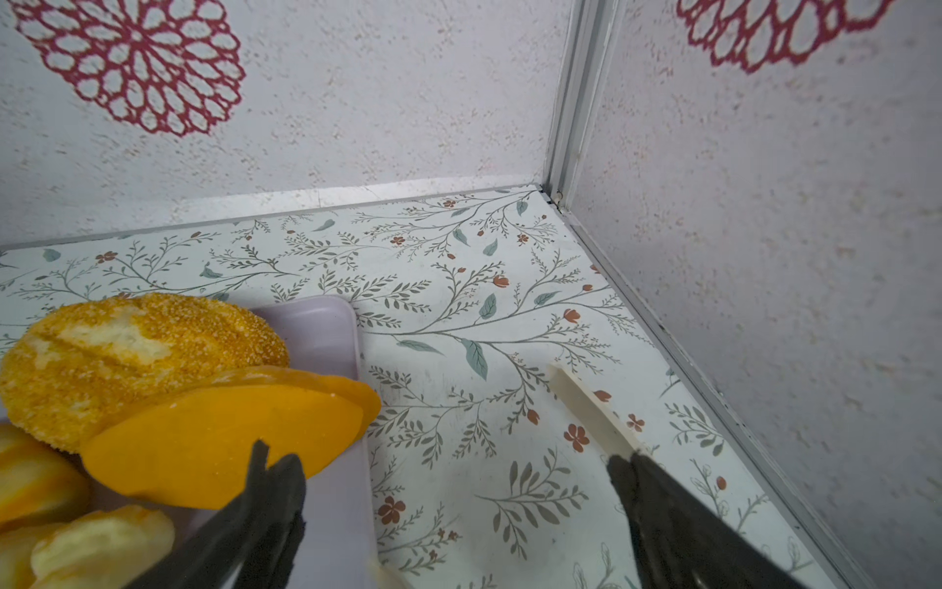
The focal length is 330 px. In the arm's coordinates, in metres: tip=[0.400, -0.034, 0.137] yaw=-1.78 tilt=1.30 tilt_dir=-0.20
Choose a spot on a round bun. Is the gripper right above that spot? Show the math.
Round bun: at (109, 352)
Where the gripper would land: (467, 568)
Offset right in the image ≈ -0.208 m
Offset up in the image ≈ 0.084 m
Image right, in the arm's axes = (cos(yaw), sin(yaw)) = (cos(-1.78), sin(-1.78)) = (-0.208, -0.978)
Image up, in the arm's axes = (-sin(yaw), cos(yaw)) = (0.978, -0.208)
Move = offset right * image right + offset up * image up = -0.208 * (-0.208, -0.978) + 0.084 * (0.978, -0.208) = (0.125, 0.186) m
New position = tip + move = (0.400, -0.034) + (0.125, 0.186) = (0.525, 0.152) m
Length of the move = sqrt(0.125^2 + 0.186^2) = 0.224 m
Lined up (within 0.02 m)? 0.224 >= 0.02, so no
